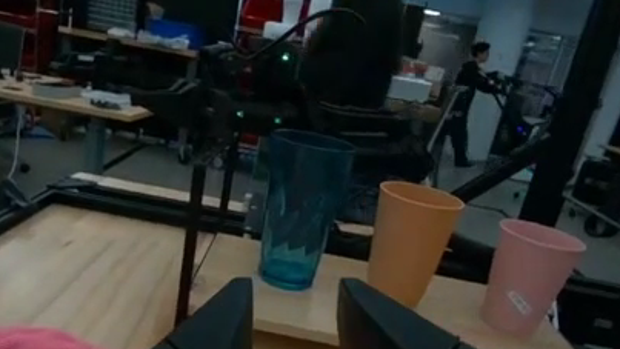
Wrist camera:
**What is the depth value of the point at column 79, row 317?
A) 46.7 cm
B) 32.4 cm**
A

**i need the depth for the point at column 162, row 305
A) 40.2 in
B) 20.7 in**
B

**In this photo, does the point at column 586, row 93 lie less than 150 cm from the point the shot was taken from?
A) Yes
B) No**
A

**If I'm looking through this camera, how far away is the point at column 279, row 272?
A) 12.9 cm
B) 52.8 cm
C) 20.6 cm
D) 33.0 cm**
B

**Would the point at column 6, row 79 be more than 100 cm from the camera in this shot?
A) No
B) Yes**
B

